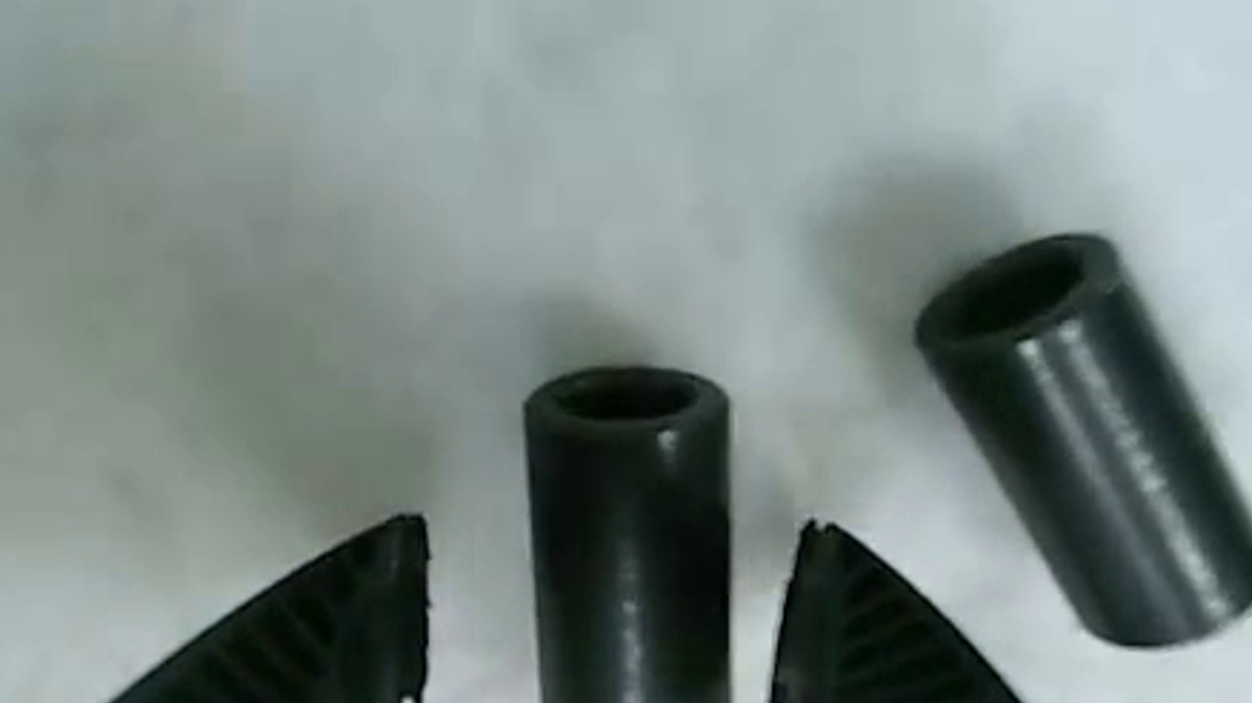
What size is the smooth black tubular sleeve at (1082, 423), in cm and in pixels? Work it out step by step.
True span ≈ 3.5 cm
Opposite edges: (997, 259), (1195, 639)
Apparent span = √((1195 − 997)² + (639 − 259)²) = 428 px
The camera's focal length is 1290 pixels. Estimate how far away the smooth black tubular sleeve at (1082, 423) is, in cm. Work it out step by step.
Distance = focal length × true span ÷ apparent span = 1290 × 3.5 ÷ 428 = 10.5 cm
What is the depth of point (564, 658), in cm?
10.8
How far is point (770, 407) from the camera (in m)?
0.118
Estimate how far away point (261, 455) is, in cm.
11.6
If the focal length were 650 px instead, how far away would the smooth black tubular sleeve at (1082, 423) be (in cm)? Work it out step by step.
Distance = focal length × true span ÷ apparent span = 650 × 3.5 ÷ 428 = 5.3 cm
